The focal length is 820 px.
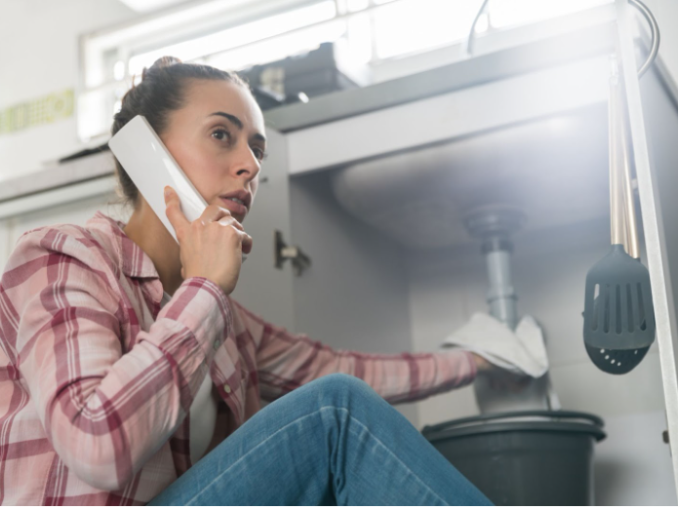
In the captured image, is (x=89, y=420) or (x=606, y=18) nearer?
(x=89, y=420)

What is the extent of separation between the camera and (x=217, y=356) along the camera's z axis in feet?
3.28

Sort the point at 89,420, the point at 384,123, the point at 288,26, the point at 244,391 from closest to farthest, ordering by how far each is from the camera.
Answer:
the point at 89,420
the point at 244,391
the point at 384,123
the point at 288,26

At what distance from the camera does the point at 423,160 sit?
4.68 feet

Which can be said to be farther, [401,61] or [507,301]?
[401,61]

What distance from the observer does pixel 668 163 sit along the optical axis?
1212 mm

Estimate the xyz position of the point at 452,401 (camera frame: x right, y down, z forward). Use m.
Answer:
(0.26, 0.34, 1.89)

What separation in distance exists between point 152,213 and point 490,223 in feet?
2.47

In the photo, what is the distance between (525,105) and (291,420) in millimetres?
706

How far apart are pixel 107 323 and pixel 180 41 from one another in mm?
2098

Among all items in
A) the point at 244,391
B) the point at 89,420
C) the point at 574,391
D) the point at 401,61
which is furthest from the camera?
the point at 401,61

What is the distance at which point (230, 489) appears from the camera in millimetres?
844

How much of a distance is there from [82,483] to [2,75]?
94.3 inches

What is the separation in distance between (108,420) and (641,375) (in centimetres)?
124

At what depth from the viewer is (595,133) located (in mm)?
1341

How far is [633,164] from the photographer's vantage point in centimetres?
107

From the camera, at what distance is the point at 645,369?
65.3 inches

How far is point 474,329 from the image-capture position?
1464 mm

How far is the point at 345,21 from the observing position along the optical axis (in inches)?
95.7

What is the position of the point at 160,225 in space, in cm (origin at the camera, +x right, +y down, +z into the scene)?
(-24, -4, 108)

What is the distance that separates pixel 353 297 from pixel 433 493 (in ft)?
2.77

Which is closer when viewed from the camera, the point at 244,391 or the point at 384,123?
the point at 244,391

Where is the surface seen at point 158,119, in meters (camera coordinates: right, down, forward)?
(-0.25, -0.18, 1.11)
